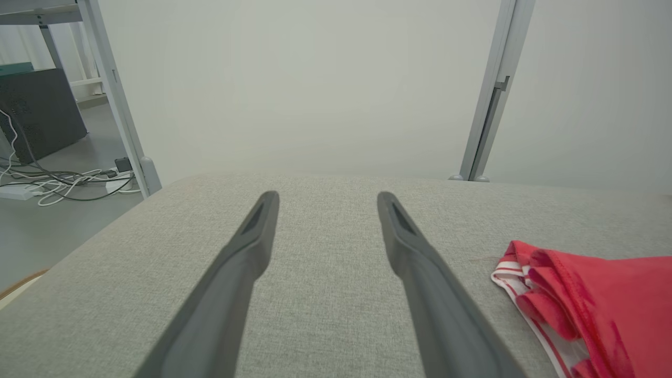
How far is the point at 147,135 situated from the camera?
32.83 inches

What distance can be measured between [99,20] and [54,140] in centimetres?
130.4

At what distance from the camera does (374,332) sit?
0.641ft

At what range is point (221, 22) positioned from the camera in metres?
0.639

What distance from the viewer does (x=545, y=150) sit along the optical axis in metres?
0.669

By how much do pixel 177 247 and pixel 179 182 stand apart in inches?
8.77

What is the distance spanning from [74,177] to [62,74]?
733 millimetres

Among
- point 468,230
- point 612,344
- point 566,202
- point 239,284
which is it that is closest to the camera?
point 239,284

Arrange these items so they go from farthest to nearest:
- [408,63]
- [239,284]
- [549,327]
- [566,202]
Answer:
1. [408,63]
2. [566,202]
3. [549,327]
4. [239,284]

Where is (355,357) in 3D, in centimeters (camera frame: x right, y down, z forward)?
(1.4, 12.8, 18.0)

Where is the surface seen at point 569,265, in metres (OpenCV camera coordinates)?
(0.184, 0.069, 0.194)

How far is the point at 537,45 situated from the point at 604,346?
652mm

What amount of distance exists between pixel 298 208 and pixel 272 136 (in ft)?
1.519

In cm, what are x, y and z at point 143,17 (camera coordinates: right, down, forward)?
(-51.3, -43.0, 66.0)

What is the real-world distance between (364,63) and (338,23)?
0.361 ft

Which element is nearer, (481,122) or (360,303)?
(360,303)

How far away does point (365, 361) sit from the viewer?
0.581ft

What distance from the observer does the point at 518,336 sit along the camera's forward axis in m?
0.189

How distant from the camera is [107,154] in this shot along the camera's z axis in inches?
58.25

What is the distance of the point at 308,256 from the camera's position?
26.4cm

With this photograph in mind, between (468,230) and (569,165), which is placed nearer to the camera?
(468,230)

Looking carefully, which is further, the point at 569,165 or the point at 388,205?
the point at 569,165

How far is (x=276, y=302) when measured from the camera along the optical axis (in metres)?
0.218
